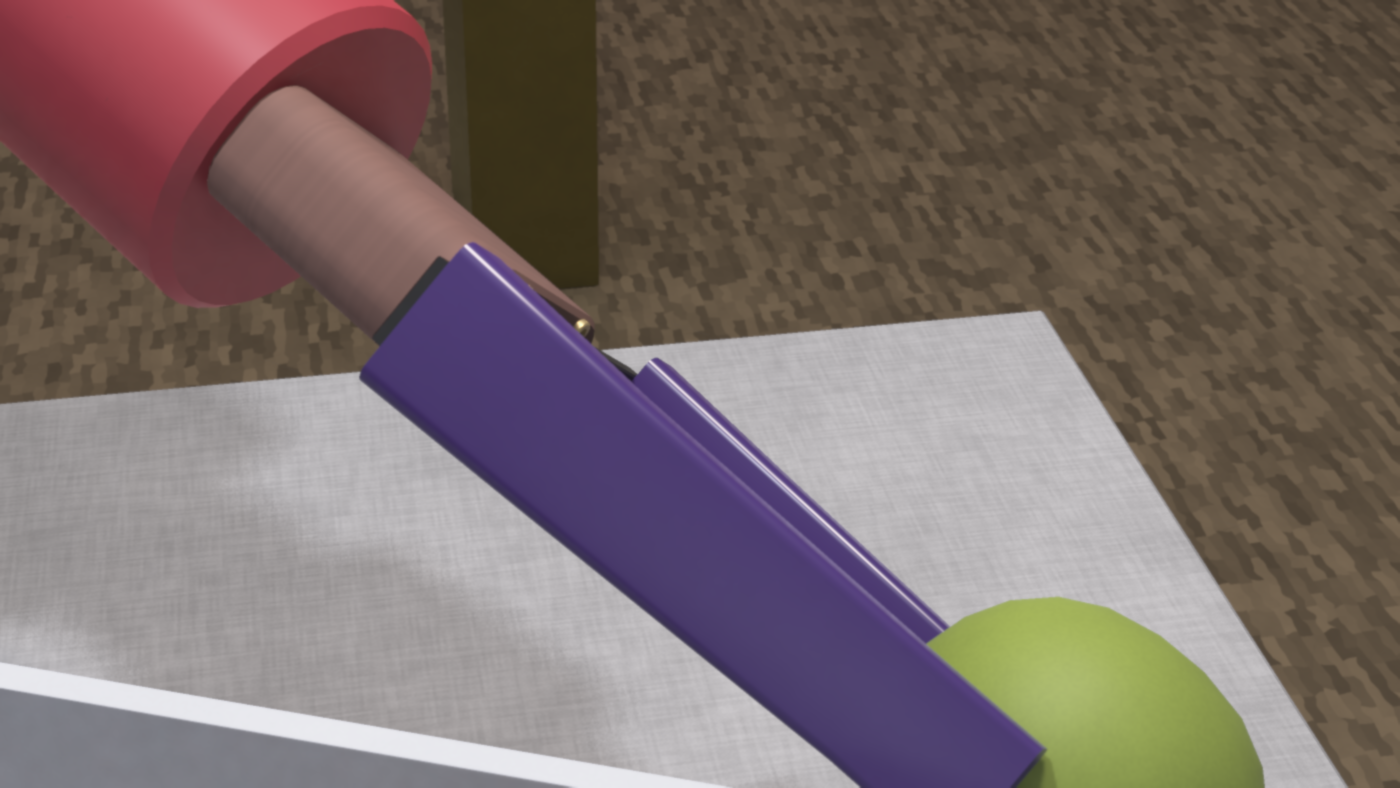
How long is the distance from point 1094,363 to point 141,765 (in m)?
1.800

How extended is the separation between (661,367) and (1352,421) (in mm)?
1653

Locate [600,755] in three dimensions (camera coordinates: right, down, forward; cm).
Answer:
(-2.6, 9.4, 57.0)

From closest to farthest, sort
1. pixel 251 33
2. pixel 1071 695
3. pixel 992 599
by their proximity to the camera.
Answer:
pixel 1071 695
pixel 251 33
pixel 992 599

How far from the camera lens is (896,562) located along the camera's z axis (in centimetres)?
64.1

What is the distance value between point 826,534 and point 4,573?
0.298 meters

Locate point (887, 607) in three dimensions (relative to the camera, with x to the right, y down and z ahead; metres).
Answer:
(0.036, 0.042, 0.427)

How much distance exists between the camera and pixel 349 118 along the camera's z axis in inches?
16.97

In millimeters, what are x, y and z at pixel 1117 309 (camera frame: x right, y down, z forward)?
(410, -83, 2157)

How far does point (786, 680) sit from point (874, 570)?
9.1 cm

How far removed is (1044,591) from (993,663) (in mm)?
279

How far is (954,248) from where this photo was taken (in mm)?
2256

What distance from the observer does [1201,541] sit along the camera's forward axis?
6.026 ft

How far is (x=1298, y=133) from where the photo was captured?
2.495m

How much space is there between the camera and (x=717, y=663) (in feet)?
1.126

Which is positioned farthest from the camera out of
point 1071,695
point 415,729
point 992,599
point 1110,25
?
point 1110,25

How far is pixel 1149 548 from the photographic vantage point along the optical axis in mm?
649

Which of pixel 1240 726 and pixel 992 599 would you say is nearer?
pixel 1240 726

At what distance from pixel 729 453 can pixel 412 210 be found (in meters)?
0.092

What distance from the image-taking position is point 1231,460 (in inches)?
76.32

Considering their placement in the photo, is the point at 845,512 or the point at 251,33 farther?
the point at 845,512

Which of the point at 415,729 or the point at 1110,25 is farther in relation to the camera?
the point at 1110,25

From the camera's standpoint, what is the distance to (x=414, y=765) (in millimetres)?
319
